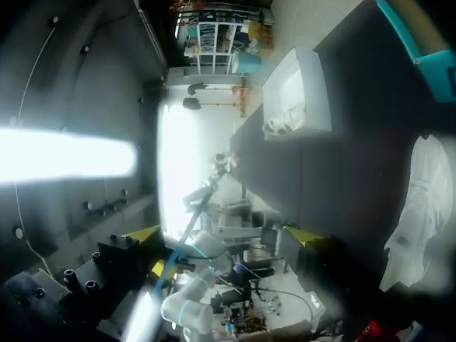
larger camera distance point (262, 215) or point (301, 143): point (262, 215)
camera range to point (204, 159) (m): 4.80
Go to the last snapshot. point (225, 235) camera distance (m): 2.13
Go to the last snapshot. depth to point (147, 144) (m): 4.59
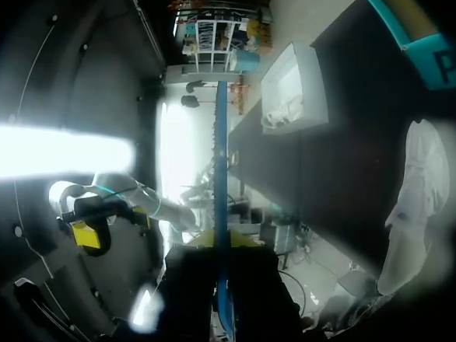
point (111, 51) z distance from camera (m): 2.12
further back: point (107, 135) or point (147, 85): point (147, 85)
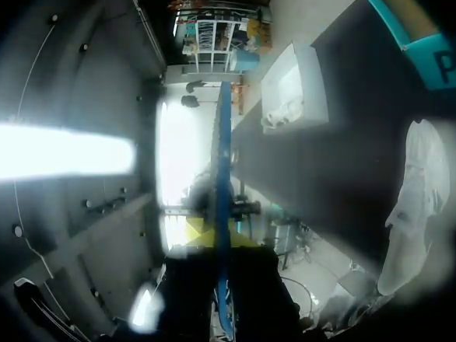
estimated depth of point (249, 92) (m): 4.06
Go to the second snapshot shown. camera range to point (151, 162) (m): 4.65
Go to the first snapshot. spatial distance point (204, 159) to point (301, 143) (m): 4.31
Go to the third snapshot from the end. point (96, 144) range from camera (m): 2.42
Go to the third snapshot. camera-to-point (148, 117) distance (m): 4.49
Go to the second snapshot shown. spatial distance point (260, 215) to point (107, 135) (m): 3.44
